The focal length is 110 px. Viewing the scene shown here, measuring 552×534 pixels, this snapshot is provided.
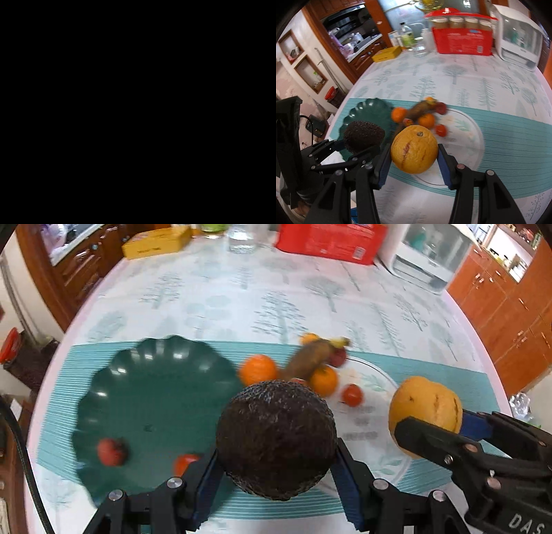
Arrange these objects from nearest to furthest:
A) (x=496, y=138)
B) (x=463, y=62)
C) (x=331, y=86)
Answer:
1. (x=496, y=138)
2. (x=463, y=62)
3. (x=331, y=86)

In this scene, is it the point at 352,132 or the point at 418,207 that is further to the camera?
the point at 418,207

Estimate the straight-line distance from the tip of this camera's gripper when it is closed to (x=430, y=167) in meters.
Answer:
0.123

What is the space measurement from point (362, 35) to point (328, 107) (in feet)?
4.407

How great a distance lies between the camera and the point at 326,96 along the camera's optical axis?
1019mm

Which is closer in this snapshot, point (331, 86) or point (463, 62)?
point (463, 62)

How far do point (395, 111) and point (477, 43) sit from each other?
46.1 cm

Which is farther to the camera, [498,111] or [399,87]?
[399,87]

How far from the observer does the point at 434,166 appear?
21.8 centimetres

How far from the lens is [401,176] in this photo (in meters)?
0.225

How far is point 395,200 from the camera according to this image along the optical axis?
0.195m

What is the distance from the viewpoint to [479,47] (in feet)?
1.095

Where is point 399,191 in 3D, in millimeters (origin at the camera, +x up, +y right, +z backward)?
(-174, -36, -206)

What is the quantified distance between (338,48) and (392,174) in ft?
4.553

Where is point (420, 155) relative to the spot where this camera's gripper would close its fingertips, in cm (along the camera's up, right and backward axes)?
(0.2, 0.4, 3.3)

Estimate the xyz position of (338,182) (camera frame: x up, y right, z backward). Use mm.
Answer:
(-47, -56, -51)

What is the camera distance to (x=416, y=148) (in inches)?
3.83

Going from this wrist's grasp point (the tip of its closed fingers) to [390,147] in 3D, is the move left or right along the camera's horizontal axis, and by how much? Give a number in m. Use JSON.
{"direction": "left", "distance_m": 0.028}

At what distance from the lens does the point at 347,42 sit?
41.70 inches

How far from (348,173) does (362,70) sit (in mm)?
1603

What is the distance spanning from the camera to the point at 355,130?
14.4cm

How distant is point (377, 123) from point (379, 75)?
0.297 meters

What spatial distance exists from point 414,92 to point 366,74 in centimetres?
41.1

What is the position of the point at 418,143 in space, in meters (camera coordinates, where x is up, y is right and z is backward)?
(-0.024, 0.003, -0.100)

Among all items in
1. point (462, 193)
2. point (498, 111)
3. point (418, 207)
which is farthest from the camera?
point (498, 111)

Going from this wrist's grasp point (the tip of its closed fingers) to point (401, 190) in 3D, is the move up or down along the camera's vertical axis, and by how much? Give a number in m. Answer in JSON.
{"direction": "down", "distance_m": 0.134}

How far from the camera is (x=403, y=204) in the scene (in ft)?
0.609
